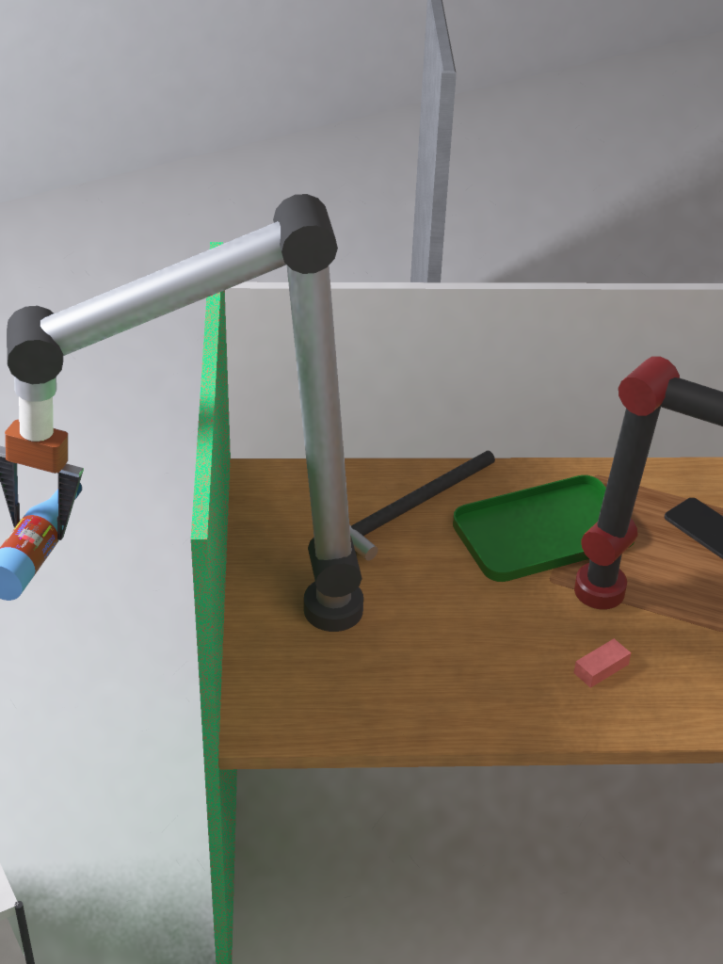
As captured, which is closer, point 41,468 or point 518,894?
point 41,468

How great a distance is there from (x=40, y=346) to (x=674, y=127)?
3.480 meters

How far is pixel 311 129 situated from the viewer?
486.0cm

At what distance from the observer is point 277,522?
98.69 inches

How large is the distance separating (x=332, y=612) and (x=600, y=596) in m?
0.414

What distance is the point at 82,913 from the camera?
8.797ft

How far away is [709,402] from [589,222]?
2.471 metres

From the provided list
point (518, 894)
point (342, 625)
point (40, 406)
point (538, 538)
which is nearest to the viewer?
point (40, 406)

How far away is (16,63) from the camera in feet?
13.903

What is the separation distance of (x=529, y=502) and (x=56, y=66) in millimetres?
2404

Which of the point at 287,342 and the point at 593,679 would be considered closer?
the point at 593,679

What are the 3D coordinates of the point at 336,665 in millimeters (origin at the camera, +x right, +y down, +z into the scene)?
(-37, 272, 2275)

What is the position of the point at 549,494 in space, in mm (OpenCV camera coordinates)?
(316, 21, 2575)

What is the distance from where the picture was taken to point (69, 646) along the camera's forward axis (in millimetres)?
3158

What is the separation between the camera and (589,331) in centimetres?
286.7

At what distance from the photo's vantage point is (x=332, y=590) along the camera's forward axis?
2.273 metres

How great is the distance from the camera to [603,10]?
517.6 centimetres

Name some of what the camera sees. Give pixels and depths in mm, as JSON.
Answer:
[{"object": "hammer", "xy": [412, 502], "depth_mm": 2525}, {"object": "bottle", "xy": [28, 547], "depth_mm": 2078}]
